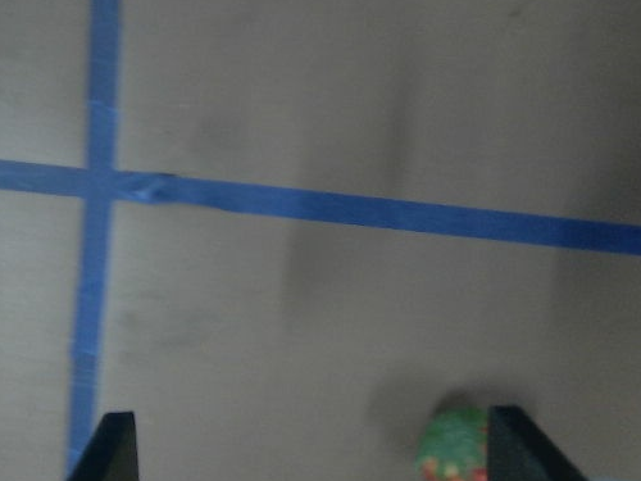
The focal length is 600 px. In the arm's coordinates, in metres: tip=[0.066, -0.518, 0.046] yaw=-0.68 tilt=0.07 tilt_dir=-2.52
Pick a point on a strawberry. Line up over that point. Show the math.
Strawberry: pixel (450, 459)
Going straight down, the gripper lands at: (301, 350)
Error right in the image ~ 0.047 m
Error up in the image ~ -0.031 m
Image right, in the arm's axes = (cos(yaw), sin(yaw)) = (cos(-0.68), sin(-0.68)) = (0.778, -0.629)
Image up, in the arm's axes = (-sin(yaw), cos(yaw)) = (0.629, 0.778)
Move = error right * image right + error up * image up = 0.047 * (0.778, -0.629) + (-0.031) * (0.629, 0.778) = (0.017, -0.054) m
New position = tip + move = (0.066, -0.518) + (0.017, -0.054) = (0.083, -0.572) m
Length of the move = sqrt(0.017**2 + (-0.054)**2) = 0.057 m
Lined up already (within 0.02 m)? 0.057 >= 0.02, so no
